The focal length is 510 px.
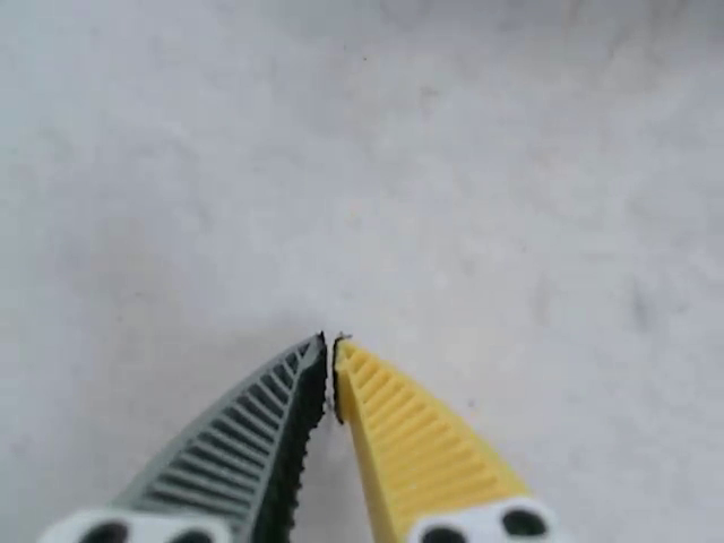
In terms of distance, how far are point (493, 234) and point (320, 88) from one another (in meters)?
0.070

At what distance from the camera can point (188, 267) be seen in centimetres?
16.3

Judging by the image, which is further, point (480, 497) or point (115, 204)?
point (115, 204)

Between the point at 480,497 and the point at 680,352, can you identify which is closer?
the point at 480,497

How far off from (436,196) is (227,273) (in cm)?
6.9

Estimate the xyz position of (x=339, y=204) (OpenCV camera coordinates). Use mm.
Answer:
(-4, -20, 160)

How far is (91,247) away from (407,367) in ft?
0.355

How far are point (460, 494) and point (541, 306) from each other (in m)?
0.081

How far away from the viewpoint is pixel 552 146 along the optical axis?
0.155 metres

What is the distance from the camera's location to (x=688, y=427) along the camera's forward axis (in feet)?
0.495

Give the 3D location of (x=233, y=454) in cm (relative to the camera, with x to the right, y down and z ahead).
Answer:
(-2.2, 3.5, 9.7)

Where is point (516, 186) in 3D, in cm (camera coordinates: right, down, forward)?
(5.0, -2.5, 15.6)

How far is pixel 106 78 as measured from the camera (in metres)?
0.168

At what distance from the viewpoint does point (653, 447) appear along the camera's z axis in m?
0.152

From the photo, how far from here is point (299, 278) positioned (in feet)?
0.522

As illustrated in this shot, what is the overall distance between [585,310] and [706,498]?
0.065m

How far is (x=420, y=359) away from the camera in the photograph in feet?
0.514

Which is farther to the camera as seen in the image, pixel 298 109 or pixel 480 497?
pixel 298 109

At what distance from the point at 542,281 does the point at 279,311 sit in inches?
3.16

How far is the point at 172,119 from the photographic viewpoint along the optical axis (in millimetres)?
166

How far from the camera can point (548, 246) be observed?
15.5 cm
